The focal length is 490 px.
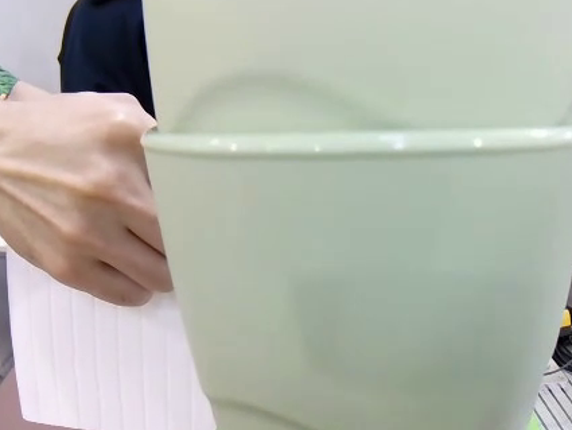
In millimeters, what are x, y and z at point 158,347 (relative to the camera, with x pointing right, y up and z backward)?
(-71, -71, -257)

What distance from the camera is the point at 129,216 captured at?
0.698ft

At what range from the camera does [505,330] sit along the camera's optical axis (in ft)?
0.225

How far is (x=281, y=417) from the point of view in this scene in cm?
7.7

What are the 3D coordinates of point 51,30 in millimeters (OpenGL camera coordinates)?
(-1232, 980, -2239)

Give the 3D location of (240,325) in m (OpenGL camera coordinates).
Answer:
(-0.007, -0.017, -0.073)

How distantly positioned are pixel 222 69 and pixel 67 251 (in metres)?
0.176

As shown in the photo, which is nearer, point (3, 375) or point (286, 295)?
point (286, 295)

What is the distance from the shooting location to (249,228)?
0.066 meters

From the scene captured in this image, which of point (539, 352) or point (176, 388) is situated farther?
point (176, 388)

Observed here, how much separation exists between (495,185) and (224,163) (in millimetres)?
36

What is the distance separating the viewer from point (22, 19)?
76.10 inches

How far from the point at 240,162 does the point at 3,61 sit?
2279mm

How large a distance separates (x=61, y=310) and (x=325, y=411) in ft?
0.748

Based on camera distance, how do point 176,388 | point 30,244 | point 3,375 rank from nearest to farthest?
point 30,244 < point 176,388 < point 3,375

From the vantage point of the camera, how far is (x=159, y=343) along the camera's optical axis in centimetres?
25.6

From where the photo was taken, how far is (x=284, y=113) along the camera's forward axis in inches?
2.48

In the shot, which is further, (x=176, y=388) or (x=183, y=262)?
(x=176, y=388)

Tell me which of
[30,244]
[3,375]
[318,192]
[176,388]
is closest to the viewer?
[318,192]

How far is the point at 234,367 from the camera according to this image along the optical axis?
78 millimetres

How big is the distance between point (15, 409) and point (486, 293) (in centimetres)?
60.7

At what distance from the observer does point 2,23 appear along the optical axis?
1766 mm
